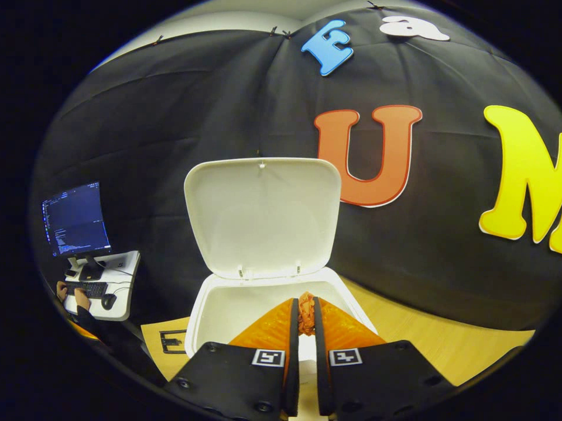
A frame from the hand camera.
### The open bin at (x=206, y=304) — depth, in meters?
0.222

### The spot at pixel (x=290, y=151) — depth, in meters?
0.643

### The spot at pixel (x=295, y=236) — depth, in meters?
0.266

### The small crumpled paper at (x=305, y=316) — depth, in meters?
0.104

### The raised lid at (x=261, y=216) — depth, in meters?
0.245

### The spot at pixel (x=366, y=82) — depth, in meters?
0.348

